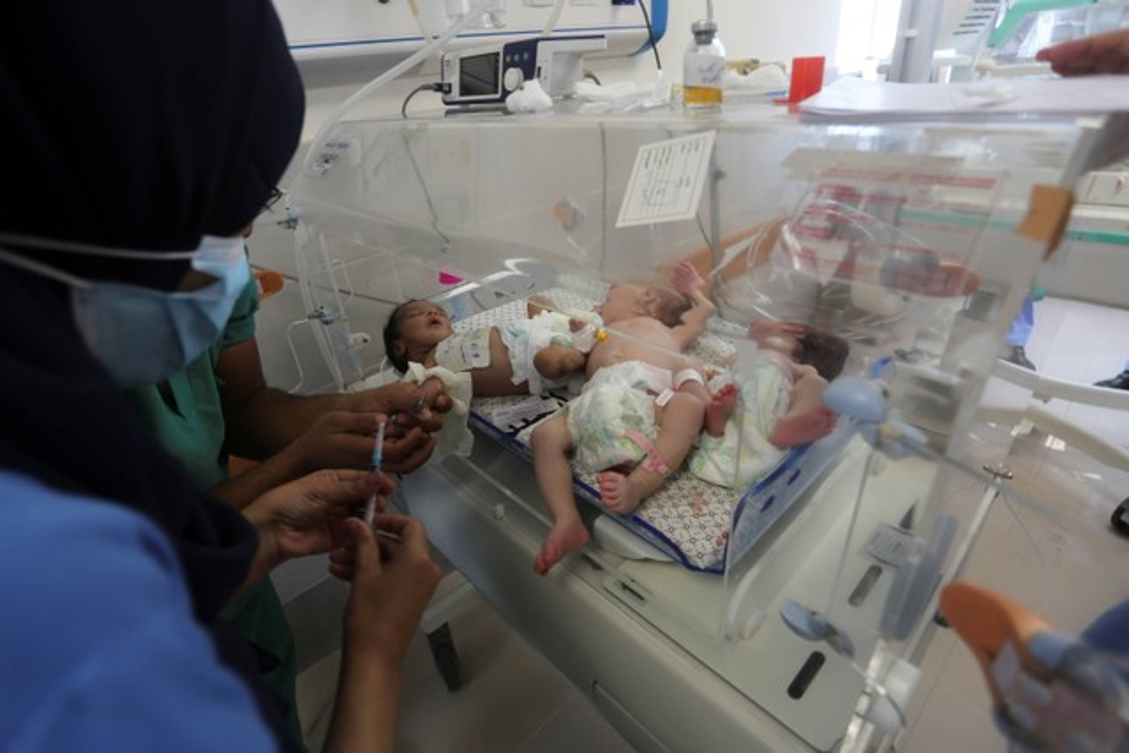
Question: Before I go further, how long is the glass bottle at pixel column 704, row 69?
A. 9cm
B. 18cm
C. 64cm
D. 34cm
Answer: A

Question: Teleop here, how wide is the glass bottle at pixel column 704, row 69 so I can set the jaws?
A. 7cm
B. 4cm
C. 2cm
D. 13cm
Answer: B

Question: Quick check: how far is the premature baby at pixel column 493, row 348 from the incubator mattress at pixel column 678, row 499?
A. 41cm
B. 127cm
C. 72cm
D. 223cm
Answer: A

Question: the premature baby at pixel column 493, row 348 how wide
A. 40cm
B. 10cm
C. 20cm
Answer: B

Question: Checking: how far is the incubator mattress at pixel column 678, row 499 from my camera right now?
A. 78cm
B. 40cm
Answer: A

